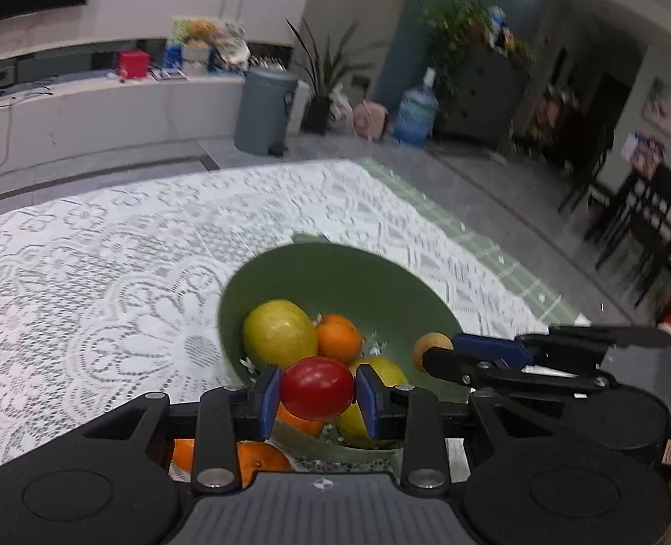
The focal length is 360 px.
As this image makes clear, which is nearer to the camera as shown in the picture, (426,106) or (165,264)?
(165,264)

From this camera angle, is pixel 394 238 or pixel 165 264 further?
pixel 394 238

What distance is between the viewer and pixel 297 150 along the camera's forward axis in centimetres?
177.0

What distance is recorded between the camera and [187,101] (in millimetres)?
1420

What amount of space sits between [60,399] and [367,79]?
8.372ft

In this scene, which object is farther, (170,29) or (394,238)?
(170,29)

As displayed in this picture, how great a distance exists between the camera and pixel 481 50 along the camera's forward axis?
7.461ft

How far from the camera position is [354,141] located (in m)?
2.118

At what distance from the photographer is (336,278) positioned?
0.336m

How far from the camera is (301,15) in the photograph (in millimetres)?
1666

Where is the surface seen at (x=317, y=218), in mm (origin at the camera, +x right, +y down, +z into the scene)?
(-25, -77, 509)

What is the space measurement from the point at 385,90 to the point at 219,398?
8.907 ft

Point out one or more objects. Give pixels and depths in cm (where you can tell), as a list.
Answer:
- red tomato [317,388]: 13.6 cm
- lace cloth [79,280]

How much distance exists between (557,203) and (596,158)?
0.582 metres

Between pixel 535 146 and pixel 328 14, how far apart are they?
365.9 cm

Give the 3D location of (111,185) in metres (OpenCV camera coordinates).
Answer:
(-0.849, -0.344, 1.154)

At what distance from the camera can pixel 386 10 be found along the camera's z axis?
190.8 cm

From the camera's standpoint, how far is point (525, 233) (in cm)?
190.1
